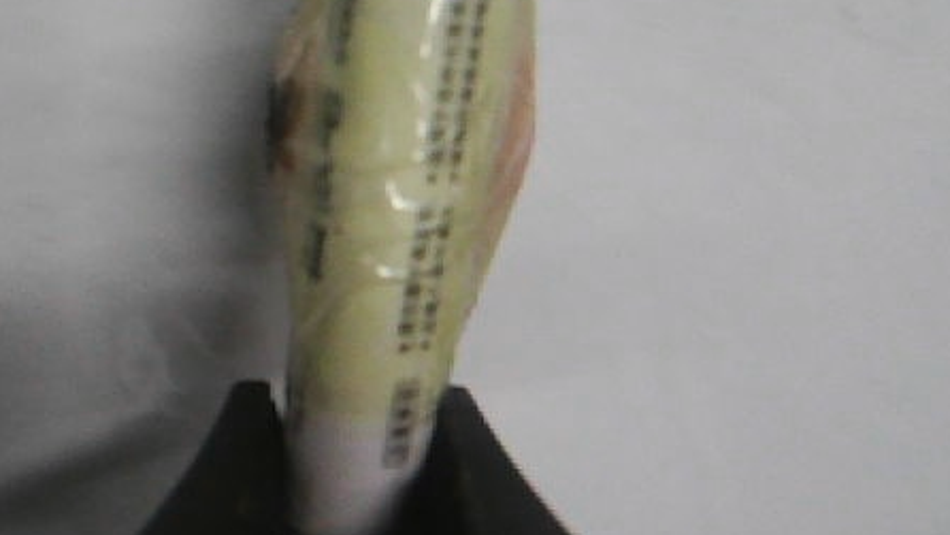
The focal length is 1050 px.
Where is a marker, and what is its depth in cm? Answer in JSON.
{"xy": [401, 101], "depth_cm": 8.9}
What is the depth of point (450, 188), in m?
0.092
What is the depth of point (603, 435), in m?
0.155
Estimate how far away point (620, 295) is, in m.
0.147
